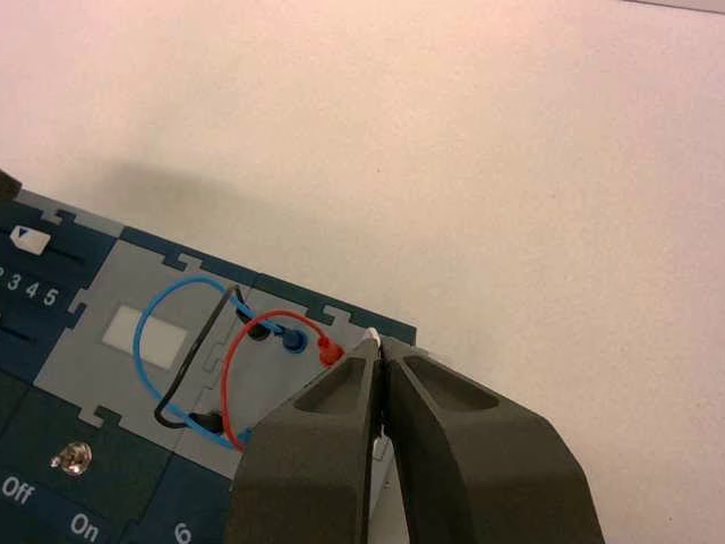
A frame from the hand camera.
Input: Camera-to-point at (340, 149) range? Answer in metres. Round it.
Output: 0.41
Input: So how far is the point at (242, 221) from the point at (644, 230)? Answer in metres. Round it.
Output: 0.31
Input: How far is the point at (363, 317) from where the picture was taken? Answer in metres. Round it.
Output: 0.27
